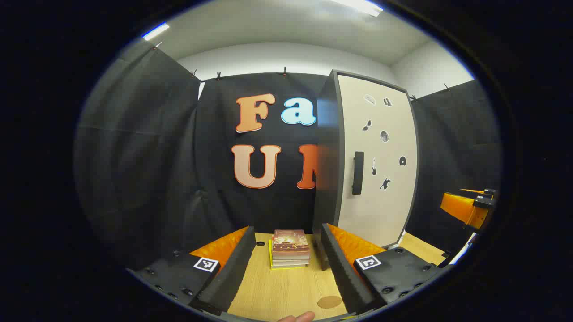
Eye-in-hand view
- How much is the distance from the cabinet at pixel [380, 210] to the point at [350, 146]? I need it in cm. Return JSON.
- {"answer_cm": 29.3}
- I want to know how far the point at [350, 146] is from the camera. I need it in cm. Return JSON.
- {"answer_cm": 40.2}
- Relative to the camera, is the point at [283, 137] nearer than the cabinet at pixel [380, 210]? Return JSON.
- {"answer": false}
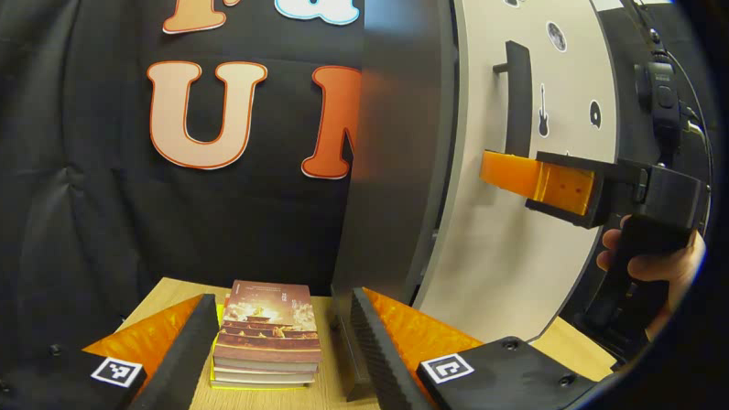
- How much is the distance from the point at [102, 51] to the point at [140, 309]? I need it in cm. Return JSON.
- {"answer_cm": 79.5}
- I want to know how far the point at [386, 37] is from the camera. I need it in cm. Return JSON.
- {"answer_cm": 39.1}
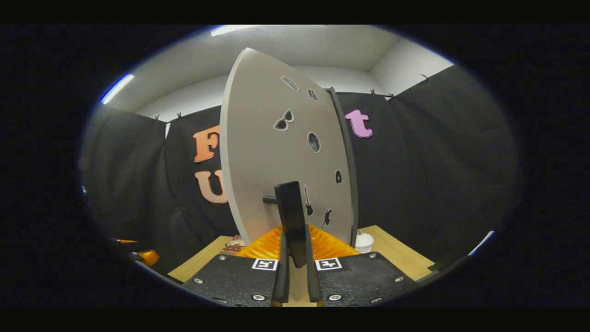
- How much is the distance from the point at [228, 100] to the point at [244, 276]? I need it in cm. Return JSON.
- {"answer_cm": 11.0}
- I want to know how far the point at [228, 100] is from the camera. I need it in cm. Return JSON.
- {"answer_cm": 8.1}
